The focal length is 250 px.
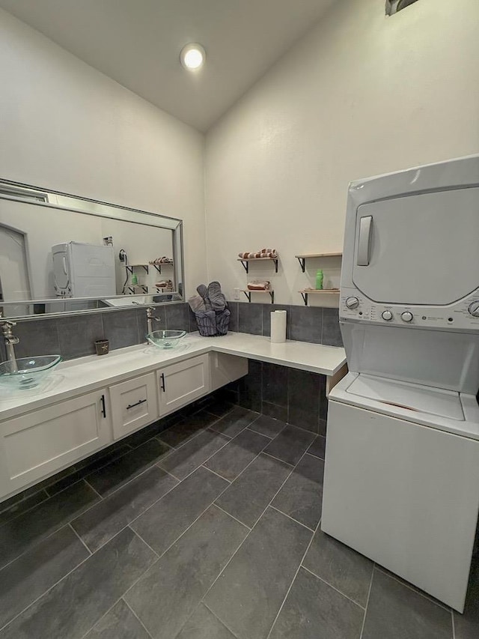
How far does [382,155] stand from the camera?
1.61 m

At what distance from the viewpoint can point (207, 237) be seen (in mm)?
2594

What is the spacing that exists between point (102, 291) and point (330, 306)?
1.67 meters

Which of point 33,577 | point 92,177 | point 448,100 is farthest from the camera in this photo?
point 92,177

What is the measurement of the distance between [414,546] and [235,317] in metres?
1.87

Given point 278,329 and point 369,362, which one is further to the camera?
point 278,329

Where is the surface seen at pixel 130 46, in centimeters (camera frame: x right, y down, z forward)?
(-69, -172, 161)

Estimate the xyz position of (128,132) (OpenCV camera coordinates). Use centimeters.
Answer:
(-83, -139, 189)

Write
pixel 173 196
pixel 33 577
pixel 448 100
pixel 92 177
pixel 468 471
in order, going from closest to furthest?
1. pixel 468 471
2. pixel 33 577
3. pixel 448 100
4. pixel 92 177
5. pixel 173 196

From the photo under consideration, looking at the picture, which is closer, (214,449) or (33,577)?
(33,577)

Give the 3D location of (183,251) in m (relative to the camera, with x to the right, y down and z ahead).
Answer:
(-0.52, -0.64, 2.38)

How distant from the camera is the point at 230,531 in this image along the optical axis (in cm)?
131

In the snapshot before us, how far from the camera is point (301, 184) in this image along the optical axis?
195 cm

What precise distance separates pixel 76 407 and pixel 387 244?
5.55 feet

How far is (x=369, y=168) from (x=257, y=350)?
1425 millimetres

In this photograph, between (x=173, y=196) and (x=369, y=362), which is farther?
(x=173, y=196)

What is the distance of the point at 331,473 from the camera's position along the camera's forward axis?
121cm

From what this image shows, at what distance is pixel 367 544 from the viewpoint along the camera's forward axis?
116cm

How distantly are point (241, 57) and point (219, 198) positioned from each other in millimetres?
968

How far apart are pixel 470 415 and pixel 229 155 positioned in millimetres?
2494

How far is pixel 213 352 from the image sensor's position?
6.87ft

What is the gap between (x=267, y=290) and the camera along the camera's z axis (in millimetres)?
2156

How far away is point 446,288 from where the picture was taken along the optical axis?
3.32ft
